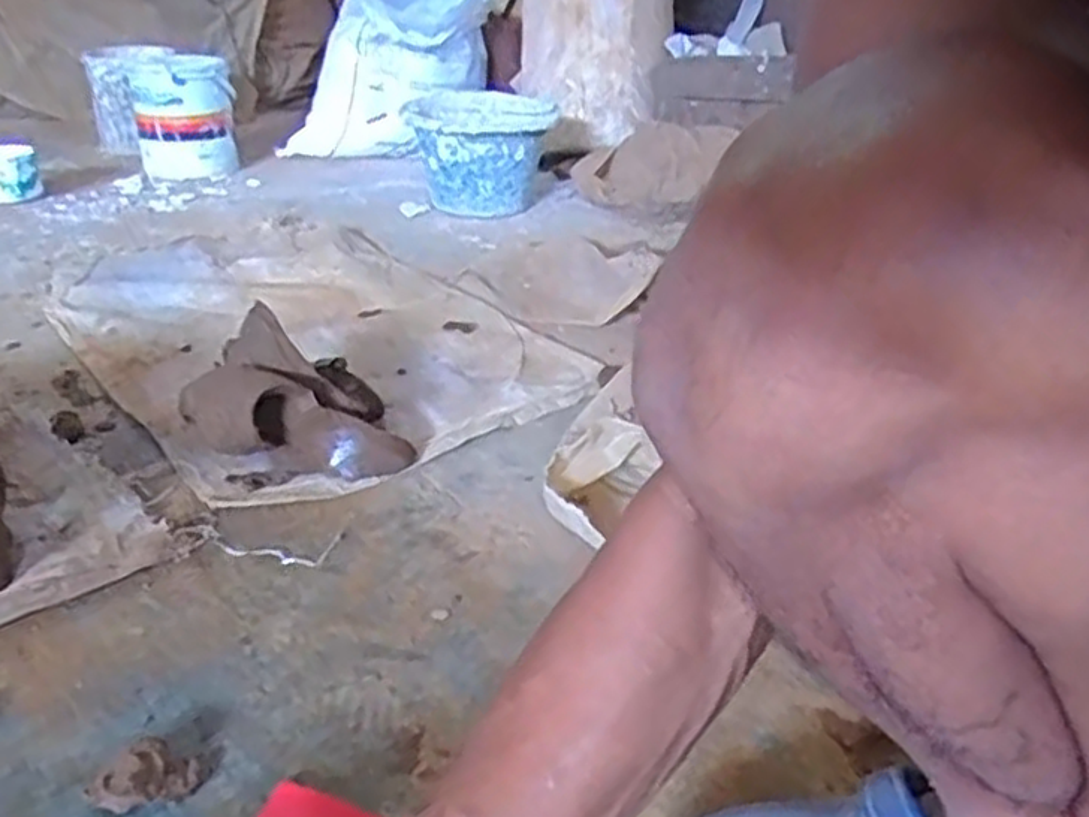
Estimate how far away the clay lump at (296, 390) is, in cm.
85.8
